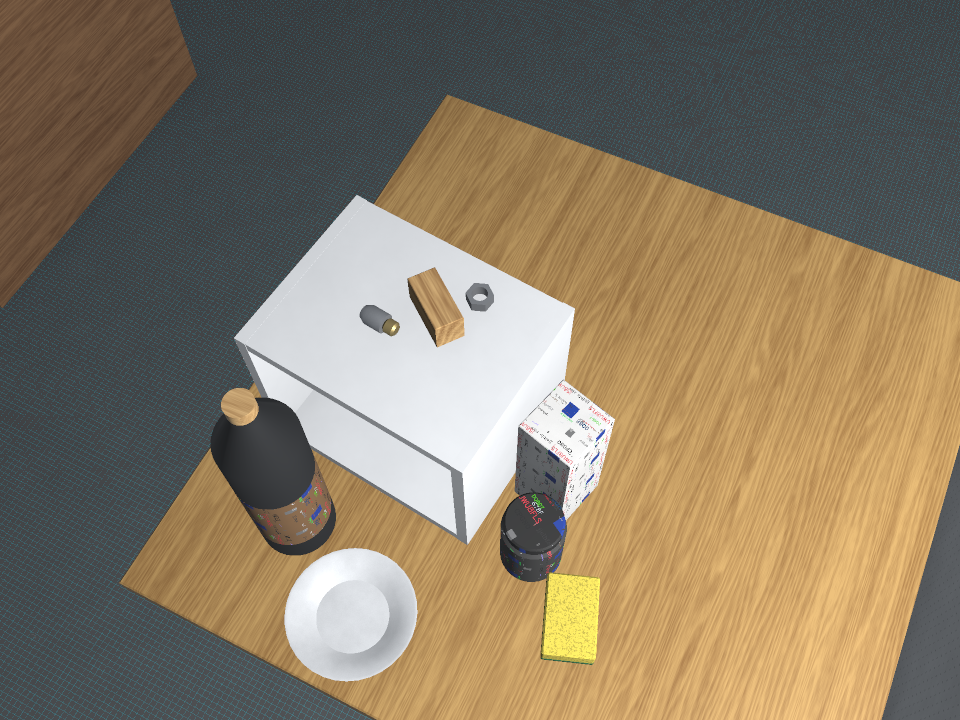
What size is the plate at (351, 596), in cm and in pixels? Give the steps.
Real size ≈ 14.2 cm
Edge pixels: (351, 549), (351, 680)
Size in the image = 680 − 549 = 131 px
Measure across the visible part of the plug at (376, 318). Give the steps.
Real size ≈ 4.3 cm
Edge pixels: (361, 310), (397, 330)
Size in the image = √((397 − 361)² + (330 − 310)²) = 41 px
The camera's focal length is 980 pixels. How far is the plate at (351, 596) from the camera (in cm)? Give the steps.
Depth = focal length × real size ÷ size in the image = 980 × 14.2 ÷ 131 = 106.2 cm
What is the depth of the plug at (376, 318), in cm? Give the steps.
Depth = focal length × real size ÷ size in the image = 980 × 4.3 ÷ 41 = 102.8 cm
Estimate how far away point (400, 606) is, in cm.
108.7
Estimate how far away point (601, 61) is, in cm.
231.3
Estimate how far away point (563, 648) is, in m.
1.045
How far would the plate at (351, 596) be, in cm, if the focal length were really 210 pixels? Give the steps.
Depth = focal length × real size ÷ size in the image = 210 × 14.2 ÷ 131 = 22.8 cm
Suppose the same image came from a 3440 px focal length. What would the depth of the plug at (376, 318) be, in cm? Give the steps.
Depth = focal length × real size ÷ size in the image = 3440 × 4.3 ÷ 41 = 360.8 cm
